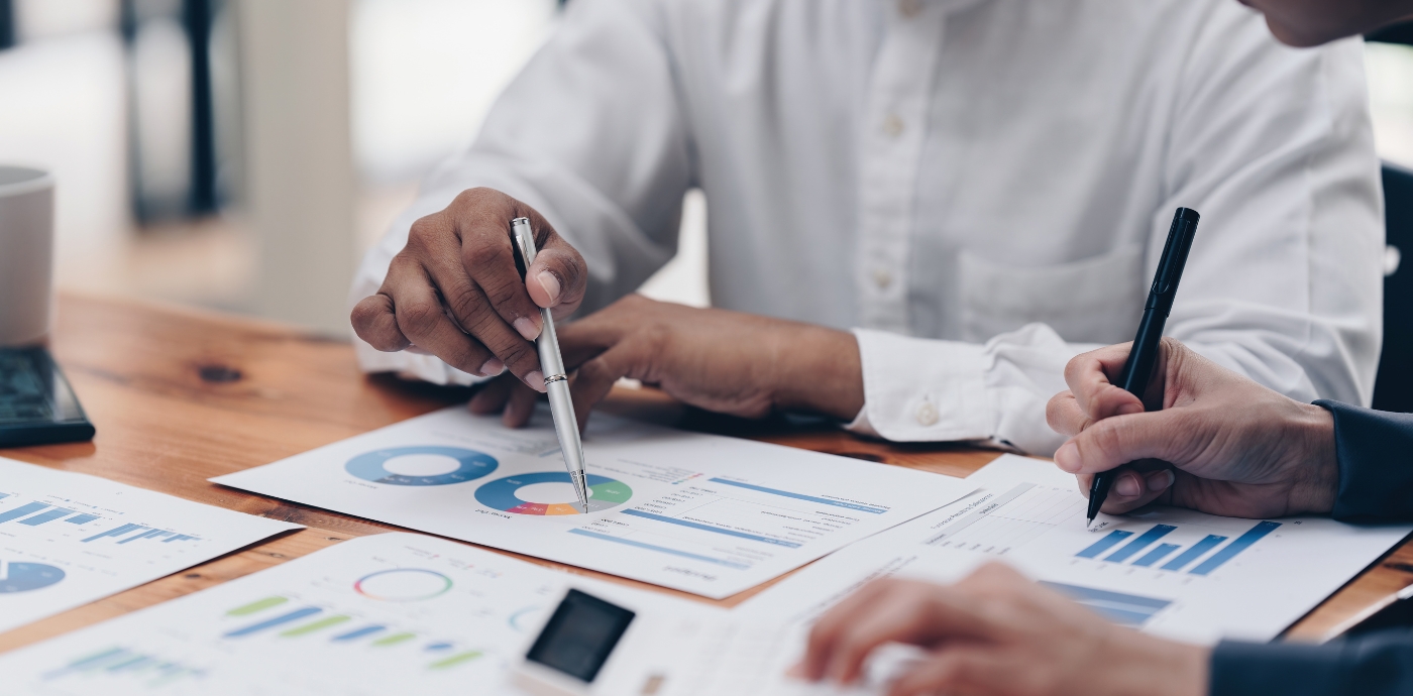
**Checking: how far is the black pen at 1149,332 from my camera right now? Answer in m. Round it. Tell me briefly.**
0.75 m or so.

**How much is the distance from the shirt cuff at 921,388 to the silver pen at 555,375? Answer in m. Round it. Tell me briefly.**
Around 0.18 m, point to point.

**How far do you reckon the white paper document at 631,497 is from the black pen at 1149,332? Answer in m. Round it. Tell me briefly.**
About 0.22 m apart.

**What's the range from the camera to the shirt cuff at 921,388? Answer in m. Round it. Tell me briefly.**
Somewhere near 0.86 m.

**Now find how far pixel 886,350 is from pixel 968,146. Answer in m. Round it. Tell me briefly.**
roughly 0.20 m

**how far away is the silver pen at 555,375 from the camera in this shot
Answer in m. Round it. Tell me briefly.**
Looks like 0.79 m.

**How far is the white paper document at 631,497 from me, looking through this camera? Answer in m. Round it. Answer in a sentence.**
Its depth is about 0.76 m.

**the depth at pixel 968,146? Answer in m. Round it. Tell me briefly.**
About 1.03 m from the camera.

